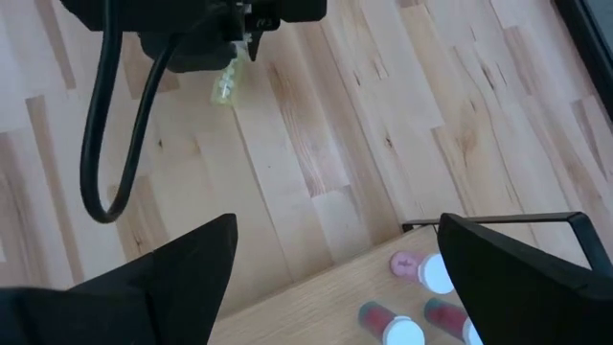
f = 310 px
Q: What advance is still needed to bring the fingertips level with the white cap at x=435, y=279? In cm, please.
A: 7.6
Q: How should I move, left or right, to get my gripper in line with the white cap at x=435, y=279?
A: right
Q: Teleop check: in the wrist view, should I jog up or down to line up with the white cap at x=435, y=279, and how far? In cm, please. Use signs: + is down.
A: 8.5
